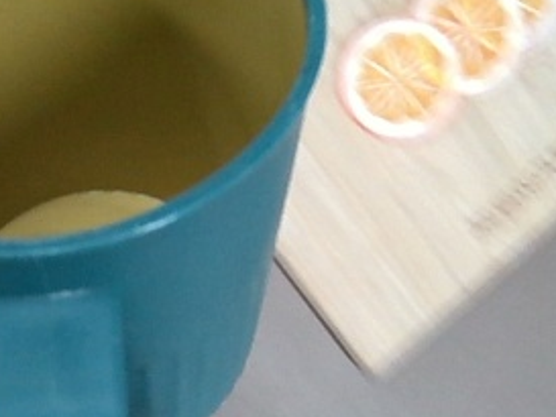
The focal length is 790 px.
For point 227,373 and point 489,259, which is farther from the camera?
point 489,259

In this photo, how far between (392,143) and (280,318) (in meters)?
0.103

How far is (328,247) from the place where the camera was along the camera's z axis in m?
0.401

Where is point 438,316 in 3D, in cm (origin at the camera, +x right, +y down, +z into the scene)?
(8.3, 5.7, 42.9)

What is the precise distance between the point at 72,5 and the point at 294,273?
272 mm

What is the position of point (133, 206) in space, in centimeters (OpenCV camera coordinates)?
(-3.3, 0.0, 17.6)

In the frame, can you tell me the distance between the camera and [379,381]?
1.388 ft

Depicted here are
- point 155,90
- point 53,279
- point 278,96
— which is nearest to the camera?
point 53,279

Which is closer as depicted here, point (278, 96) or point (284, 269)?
point (278, 96)

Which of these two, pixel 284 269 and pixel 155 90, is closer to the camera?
pixel 155 90

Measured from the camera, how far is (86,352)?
0.093m

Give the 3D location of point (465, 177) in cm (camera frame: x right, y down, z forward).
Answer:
(9.3, -1.5, 42.4)

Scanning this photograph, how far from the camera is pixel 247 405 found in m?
0.400

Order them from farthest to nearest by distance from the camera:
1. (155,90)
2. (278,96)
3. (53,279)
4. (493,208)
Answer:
(493,208) > (155,90) > (278,96) > (53,279)

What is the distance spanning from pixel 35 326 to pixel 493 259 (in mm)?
371

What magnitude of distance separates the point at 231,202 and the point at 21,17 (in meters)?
0.063

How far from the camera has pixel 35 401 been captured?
8.9cm

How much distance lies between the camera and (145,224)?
9.5cm

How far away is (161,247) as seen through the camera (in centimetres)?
9.8

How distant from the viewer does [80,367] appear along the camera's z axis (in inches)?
3.61

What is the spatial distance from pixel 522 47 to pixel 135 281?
14.49 inches

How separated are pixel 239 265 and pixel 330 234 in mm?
287

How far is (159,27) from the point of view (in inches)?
5.56
